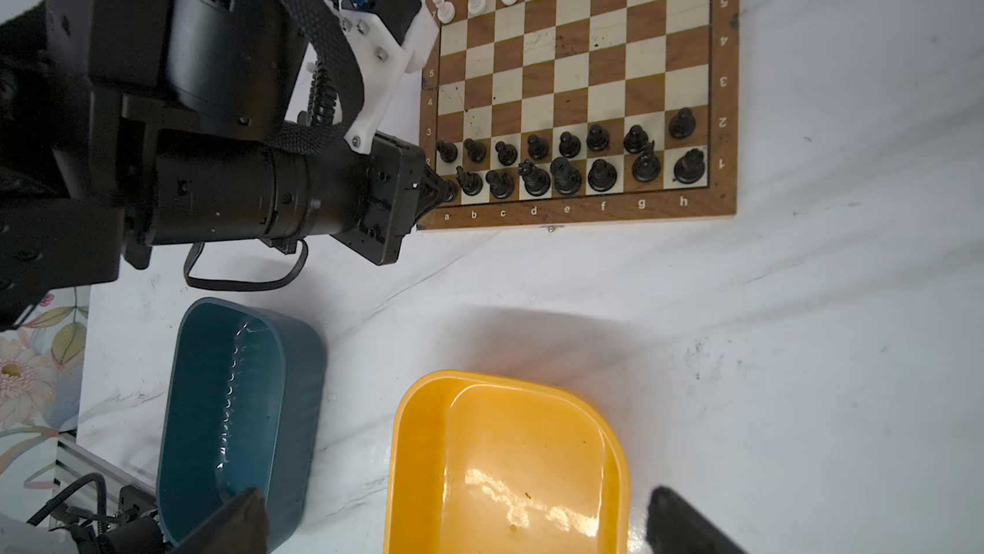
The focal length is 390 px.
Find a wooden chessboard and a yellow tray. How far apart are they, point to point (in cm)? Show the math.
Wooden chessboard: pixel (617, 47), depth ≈ 28.4 cm
Yellow tray: pixel (509, 493), depth ≈ 31.6 cm
Gap across the image ≈ 32.8 cm
Depth gap = 31.6 − 28.4 = 3.2 cm
Distance = √(gap across the image² + depth gap²) = √(32.8² + 3.2²) = 33.0 cm
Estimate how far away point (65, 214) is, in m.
0.120
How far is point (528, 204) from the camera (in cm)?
30.8
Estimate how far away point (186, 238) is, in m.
0.166
